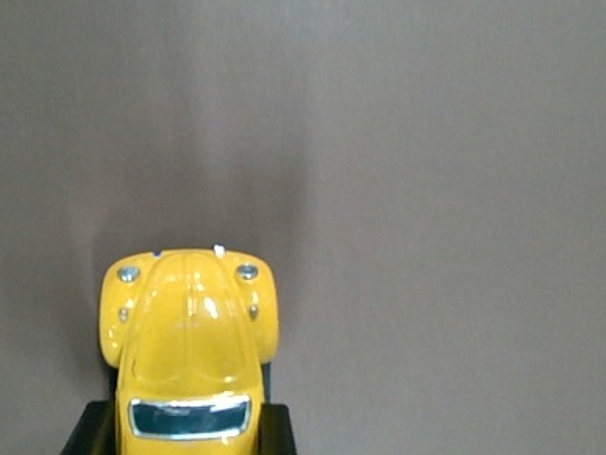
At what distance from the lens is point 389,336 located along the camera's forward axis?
0.605 feet

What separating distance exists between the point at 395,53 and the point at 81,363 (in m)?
0.126

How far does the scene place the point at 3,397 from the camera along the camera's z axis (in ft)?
0.539

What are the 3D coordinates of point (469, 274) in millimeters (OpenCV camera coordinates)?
(49, 14, 187)

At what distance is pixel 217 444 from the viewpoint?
142mm

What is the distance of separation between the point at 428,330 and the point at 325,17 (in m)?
0.096

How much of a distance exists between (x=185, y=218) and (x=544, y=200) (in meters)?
0.107

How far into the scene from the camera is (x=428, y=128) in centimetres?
17.9

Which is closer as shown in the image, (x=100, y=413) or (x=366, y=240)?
(x=100, y=413)

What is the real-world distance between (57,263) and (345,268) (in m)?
0.083

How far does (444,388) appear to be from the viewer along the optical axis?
190mm

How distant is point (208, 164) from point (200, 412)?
6.7cm

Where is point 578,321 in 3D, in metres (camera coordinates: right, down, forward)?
(0.083, 0.029, 0.195)

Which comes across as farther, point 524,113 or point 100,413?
point 524,113

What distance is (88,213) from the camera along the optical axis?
0.163 m

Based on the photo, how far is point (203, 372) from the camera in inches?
5.68

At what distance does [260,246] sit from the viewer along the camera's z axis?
0.174 metres

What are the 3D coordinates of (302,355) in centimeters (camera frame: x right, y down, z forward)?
(-0.1, 3.8, 18.0)

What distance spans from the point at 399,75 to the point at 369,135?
19 millimetres

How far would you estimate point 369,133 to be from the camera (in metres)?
0.176

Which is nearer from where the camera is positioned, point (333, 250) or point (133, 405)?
point (133, 405)
